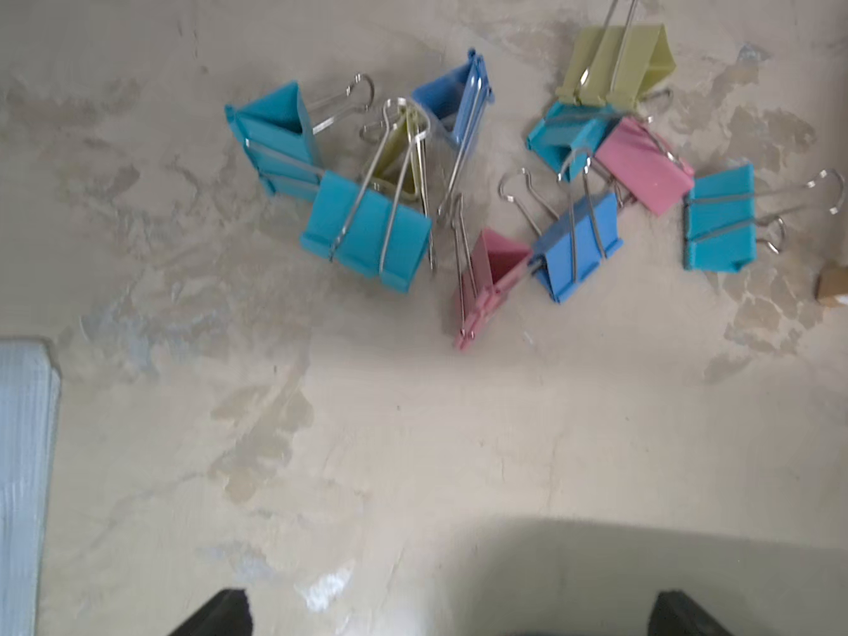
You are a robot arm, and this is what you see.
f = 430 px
Given that the pink clip near (x=655, y=178) won't move, must the blue binder clip near (x=363, y=231) go left or right to reach it? Answer: right
Does moving the gripper forward 10 cm result in the fingertips stopping short of the pink clip near (x=655, y=178)? (yes/no) Answer: yes
Should the gripper move up or down in the image if it needs to get closer to the pink clip near (x=655, y=178)? Answer: up
